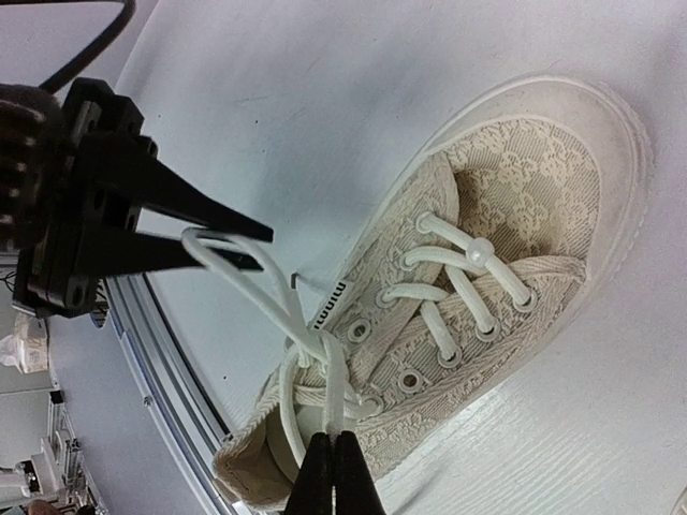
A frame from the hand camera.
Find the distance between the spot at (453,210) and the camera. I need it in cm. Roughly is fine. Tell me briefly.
Depth: 13 cm.
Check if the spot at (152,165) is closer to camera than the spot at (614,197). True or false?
false
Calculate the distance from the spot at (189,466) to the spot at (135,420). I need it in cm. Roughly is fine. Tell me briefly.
Around 13 cm.
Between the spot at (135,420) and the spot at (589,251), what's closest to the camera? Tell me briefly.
It's the spot at (589,251).
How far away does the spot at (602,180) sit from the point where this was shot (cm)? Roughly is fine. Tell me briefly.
Maybe 10 cm.
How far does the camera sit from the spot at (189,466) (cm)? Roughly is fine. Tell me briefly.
Roughly 29 cm from the viewpoint.
